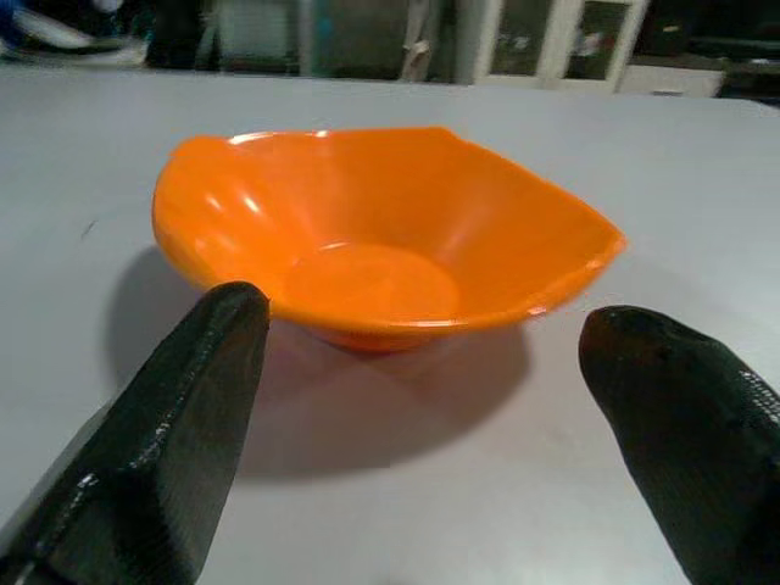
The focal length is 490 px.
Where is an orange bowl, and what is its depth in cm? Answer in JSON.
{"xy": [388, 240], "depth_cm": 27.1}
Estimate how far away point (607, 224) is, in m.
0.202
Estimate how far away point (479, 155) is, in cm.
26.3
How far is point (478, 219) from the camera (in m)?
0.257
